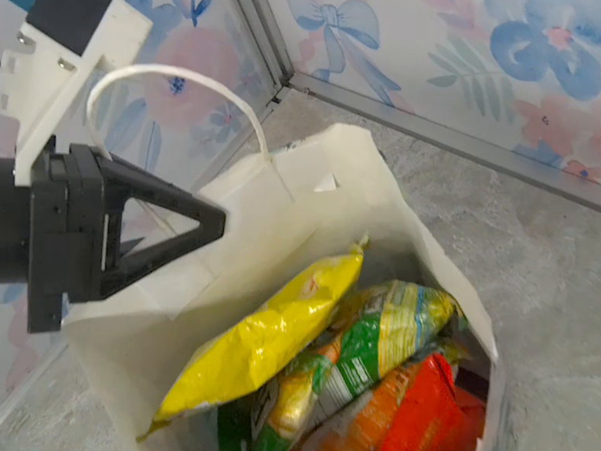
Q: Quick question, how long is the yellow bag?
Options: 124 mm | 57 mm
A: 124 mm
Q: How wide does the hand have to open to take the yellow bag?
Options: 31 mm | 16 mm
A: 31 mm
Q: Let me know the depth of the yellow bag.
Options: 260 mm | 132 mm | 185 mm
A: 260 mm
